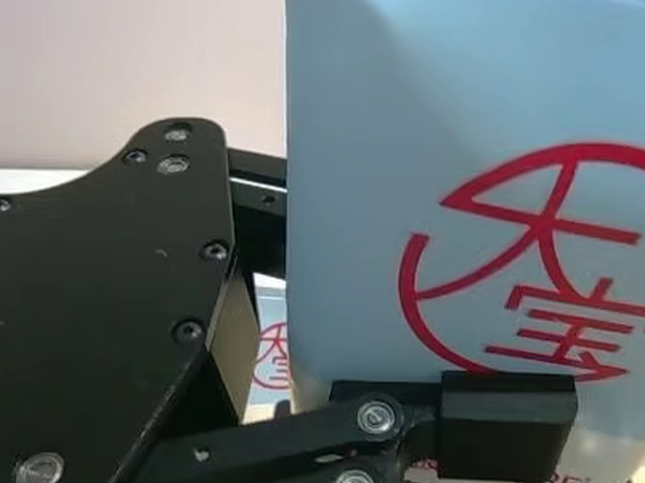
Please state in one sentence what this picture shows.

The picture shows a black mechanical gripper beside a pale blue object bearing a red circular emblem with Chinese-style characters, with a similar emblem partly visible behind it.

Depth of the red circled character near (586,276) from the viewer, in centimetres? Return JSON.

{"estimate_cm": 7}

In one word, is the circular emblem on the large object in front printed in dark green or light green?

Red.

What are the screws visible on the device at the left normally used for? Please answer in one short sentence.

They are normally used to fasten parts together.

